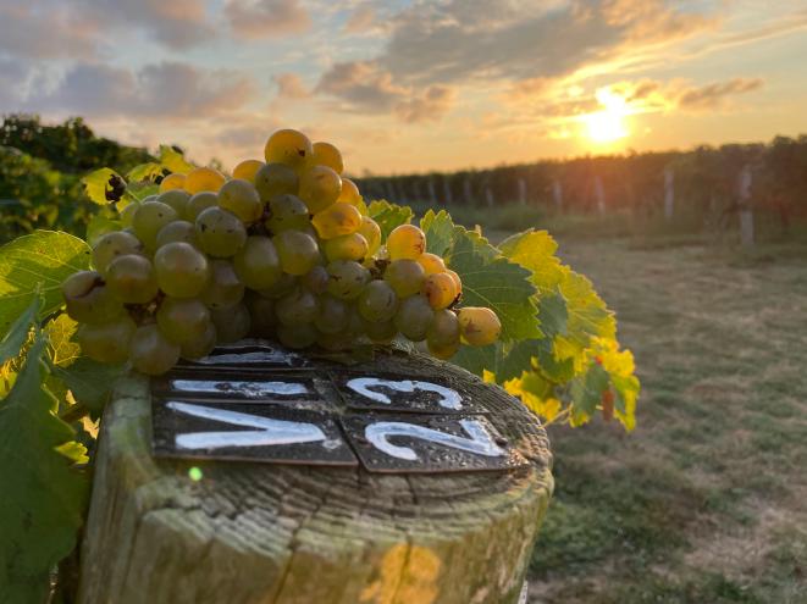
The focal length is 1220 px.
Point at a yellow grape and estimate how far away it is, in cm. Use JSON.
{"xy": [337, 221], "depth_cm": 38.1}
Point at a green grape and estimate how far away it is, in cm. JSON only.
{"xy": [89, 298], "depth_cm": 35.6}
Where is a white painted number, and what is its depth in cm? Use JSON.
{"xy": [434, 436], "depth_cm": 34.5}
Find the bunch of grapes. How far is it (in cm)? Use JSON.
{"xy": [264, 269], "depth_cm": 36.3}
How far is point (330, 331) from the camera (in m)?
0.382
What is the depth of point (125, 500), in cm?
30.5
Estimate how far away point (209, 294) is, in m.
0.364
